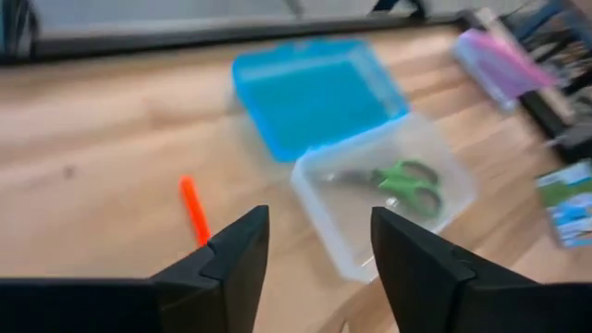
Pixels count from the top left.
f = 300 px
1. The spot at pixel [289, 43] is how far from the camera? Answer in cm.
40.8
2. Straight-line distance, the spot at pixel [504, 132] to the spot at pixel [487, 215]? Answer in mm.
197
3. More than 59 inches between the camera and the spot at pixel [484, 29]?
No.
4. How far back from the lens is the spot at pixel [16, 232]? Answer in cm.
22.8
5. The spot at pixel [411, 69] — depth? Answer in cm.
49.5
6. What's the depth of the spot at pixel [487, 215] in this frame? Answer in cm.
40.7
